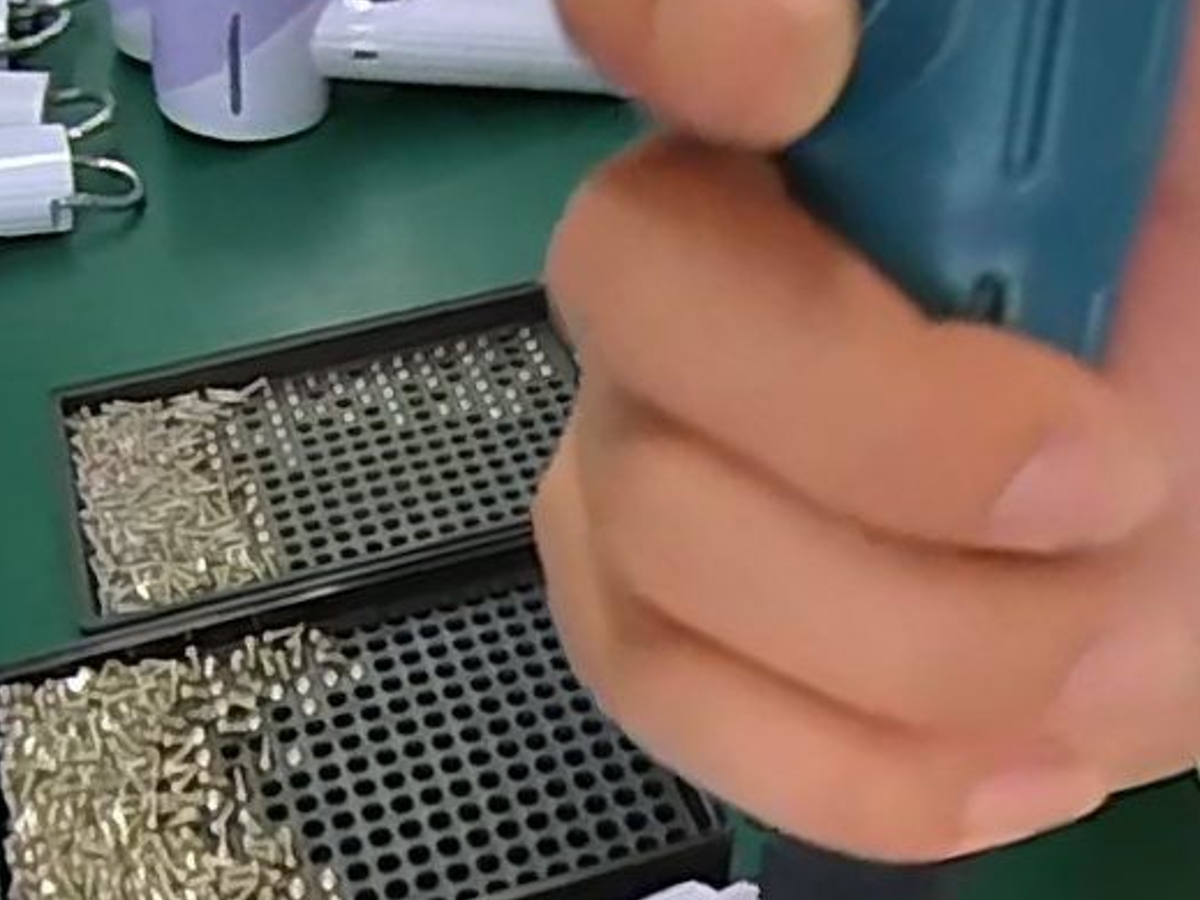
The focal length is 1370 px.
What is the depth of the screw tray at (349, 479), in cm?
34.7
